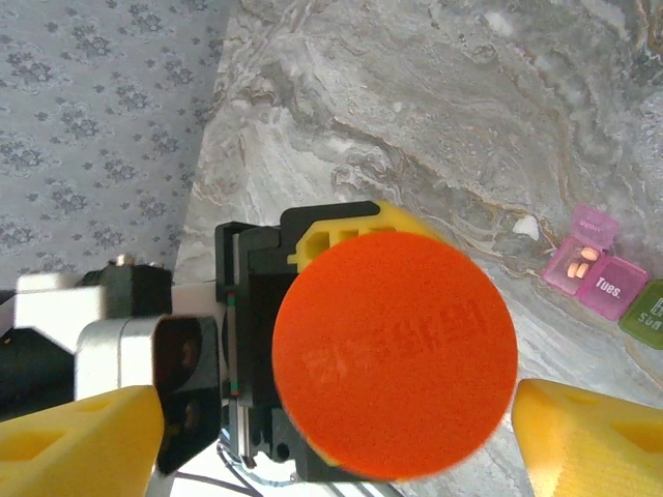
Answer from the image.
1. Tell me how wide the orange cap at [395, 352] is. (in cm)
about 4.7 centimeters
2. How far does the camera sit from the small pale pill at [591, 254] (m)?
about 0.289 meters
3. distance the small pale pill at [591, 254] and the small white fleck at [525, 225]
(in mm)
about 57 millimeters
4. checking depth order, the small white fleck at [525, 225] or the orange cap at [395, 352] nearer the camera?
the orange cap
